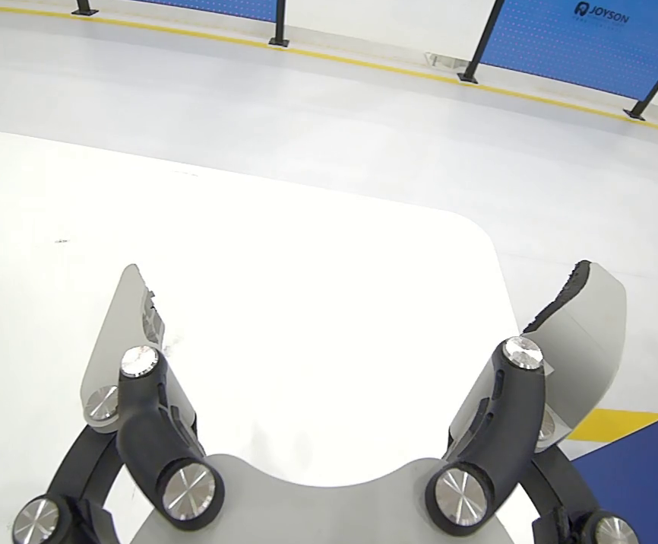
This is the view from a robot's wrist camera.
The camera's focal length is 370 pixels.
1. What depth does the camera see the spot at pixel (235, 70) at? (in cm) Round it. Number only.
207
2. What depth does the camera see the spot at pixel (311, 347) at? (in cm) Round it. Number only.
30
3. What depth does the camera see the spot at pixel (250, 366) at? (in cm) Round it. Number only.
28
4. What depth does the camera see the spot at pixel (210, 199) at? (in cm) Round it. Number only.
39
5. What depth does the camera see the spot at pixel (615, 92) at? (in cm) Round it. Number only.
240
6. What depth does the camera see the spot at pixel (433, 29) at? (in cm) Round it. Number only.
223
